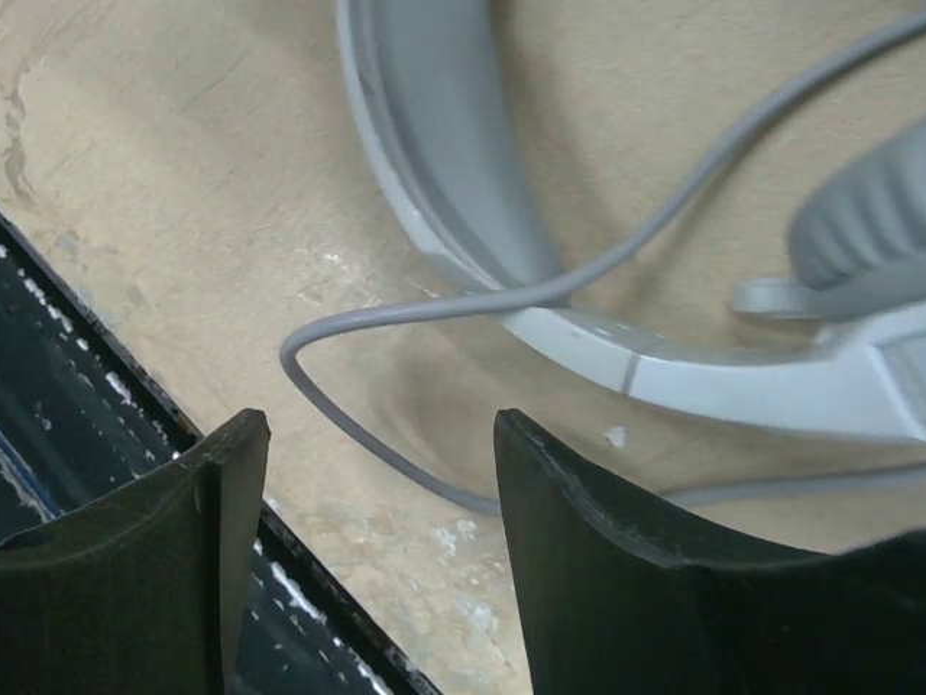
[request] Tapping the pale mint headset on its right edge sends it which way, away from the centre or toward the centre of the image?
a. away from the centre
b. toward the centre
[reply] b.
[request] If someone blew on the pale mint headset from the side facing away from the middle of the photo, which way would it drift in the image, right or left?
a. left
b. right
[reply] a.
[request] Reading the photo as a north-up map, which of the padded ear cup or the pale mint headset would you reach first when walking in from its northern edge?
a. the pale mint headset
b. the padded ear cup
[reply] b.
[request] Sorting the padded ear cup and the pale mint headset by pixel row counted from the top, largest first, which ends up first in the list: the padded ear cup or the pale mint headset?
a. the padded ear cup
b. the pale mint headset
[reply] b.
[request] If you kept only the pixel columns with index below width / 2, would the padded ear cup still be visible?
a. yes
b. no
[reply] b.
[request] Were the photo reflected across its vertical midline, where would the padded ear cup end up, right or left?
a. left
b. right
[reply] a.
